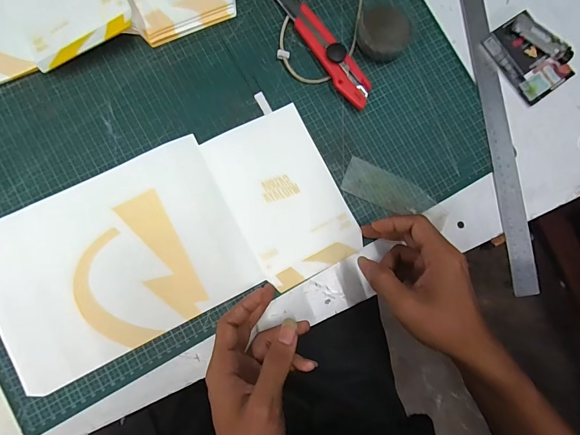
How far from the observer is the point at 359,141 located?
378 mm

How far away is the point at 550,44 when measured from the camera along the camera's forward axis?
39.6cm

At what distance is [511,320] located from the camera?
1.104 meters

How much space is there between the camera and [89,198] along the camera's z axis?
0.327 m

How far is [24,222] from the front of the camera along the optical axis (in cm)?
31.3

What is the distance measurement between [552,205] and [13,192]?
0.598m

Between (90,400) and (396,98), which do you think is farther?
(396,98)

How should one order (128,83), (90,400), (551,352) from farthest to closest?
(551,352), (128,83), (90,400)

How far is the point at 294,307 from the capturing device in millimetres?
353

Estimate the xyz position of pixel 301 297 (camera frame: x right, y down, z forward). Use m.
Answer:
(0.012, 0.085, 0.354)

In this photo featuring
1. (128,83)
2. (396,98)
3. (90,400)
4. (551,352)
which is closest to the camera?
(90,400)

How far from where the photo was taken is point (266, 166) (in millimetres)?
357

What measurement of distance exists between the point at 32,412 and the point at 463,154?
1.711 feet

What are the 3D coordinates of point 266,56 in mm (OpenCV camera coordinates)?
(-27, -184, 376)

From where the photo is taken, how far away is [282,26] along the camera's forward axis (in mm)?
383

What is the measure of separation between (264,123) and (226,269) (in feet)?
0.542

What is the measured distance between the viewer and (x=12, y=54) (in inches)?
13.24

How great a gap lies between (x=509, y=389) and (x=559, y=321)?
102.0cm

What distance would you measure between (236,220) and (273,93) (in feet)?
0.495

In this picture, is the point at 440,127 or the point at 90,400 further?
the point at 440,127

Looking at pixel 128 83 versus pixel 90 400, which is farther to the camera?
pixel 128 83

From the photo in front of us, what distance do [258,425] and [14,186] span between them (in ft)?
1.078

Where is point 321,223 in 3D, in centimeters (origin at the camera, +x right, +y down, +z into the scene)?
(3.4, 0.6, 35.8)
